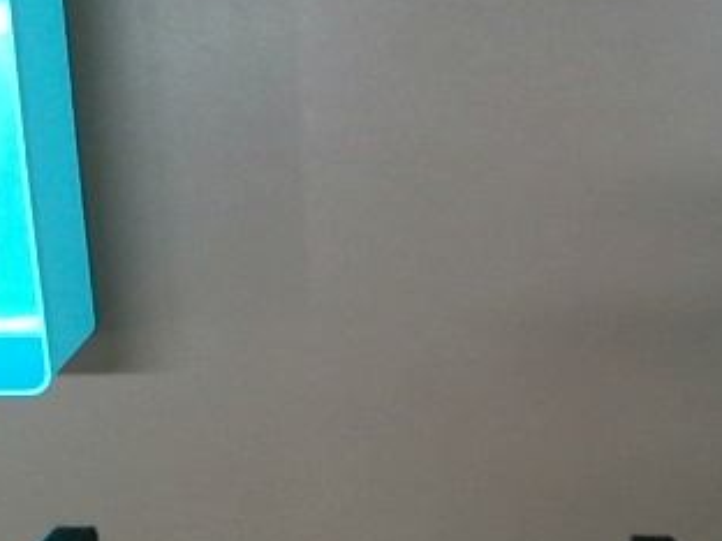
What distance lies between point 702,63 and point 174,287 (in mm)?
405

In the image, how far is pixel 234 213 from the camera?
0.648 metres

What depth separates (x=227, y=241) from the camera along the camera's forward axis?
65.3 cm

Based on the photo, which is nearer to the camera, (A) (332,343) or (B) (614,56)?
(B) (614,56)

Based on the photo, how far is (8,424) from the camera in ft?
2.290

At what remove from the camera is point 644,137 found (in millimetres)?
609

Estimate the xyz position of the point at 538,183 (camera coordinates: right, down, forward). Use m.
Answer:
(0.125, -0.061, 0.623)

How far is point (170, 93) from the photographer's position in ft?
2.081

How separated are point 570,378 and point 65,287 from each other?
35.9 cm

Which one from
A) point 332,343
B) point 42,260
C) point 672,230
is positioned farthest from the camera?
point 332,343

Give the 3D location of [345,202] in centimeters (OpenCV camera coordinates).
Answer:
(-1.0, -4.9, 63.8)

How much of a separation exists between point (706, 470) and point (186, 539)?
0.400m

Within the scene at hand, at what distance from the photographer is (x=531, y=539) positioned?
0.680 metres

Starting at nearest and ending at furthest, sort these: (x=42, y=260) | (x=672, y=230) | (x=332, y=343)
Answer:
(x=42, y=260), (x=672, y=230), (x=332, y=343)

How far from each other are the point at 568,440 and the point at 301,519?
0.691ft

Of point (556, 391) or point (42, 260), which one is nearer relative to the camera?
point (42, 260)

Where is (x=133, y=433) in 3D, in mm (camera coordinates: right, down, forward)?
(-171, 123, 691)

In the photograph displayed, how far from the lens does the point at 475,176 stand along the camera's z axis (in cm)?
62.6

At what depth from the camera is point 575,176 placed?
2.032 ft

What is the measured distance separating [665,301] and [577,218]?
89 mm

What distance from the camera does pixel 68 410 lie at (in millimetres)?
692

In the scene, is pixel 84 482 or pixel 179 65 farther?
pixel 84 482

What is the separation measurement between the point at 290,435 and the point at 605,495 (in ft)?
0.790
